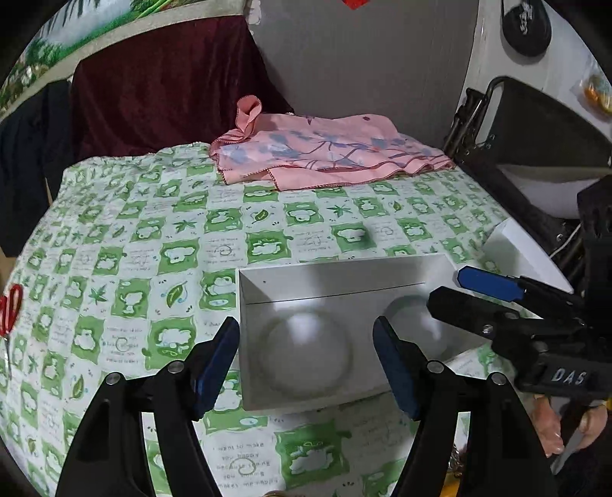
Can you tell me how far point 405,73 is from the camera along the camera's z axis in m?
0.535

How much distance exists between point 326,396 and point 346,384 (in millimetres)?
18

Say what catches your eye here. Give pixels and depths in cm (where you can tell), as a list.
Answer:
- open white box [344, 283]: 19.0 cm
- pale bangle [306, 353]

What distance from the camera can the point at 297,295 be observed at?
7.44 inches

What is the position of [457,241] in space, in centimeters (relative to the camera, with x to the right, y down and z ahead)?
(21.2, -2.7, 28.4)

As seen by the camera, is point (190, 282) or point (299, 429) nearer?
point (299, 429)

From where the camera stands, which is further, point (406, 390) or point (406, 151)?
point (406, 151)

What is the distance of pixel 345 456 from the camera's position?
0.115 meters

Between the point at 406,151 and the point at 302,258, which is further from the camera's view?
the point at 406,151

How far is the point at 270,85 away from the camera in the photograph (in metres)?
0.502

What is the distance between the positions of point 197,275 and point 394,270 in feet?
0.580

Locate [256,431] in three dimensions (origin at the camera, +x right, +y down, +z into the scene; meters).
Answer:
(-0.033, 0.112, 0.122)

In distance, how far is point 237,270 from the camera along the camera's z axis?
0.154m

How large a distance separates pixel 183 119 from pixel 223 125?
90mm

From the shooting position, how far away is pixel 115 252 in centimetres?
20.2

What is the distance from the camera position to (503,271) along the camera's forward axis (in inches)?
10.06

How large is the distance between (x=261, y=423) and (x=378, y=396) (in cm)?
8.5

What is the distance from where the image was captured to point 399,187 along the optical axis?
0.359 metres
